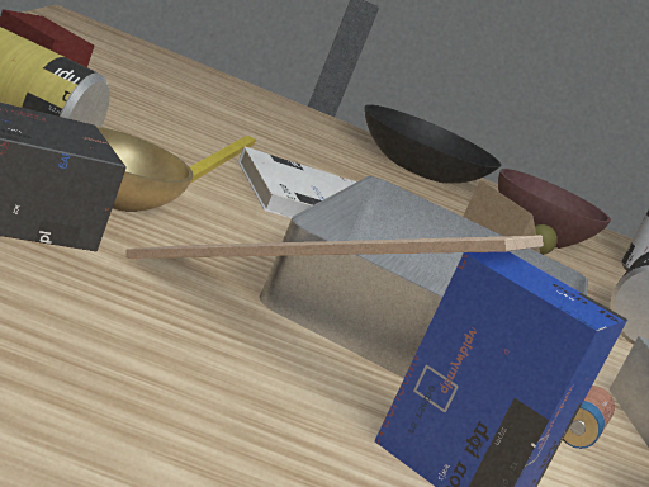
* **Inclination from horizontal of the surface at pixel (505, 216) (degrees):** 90°
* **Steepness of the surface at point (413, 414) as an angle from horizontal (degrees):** 90°
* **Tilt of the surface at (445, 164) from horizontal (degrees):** 55°
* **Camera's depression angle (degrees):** 17°
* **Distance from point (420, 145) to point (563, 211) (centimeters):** 17.4 cm
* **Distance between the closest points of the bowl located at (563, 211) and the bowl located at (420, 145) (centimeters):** 1.6 cm
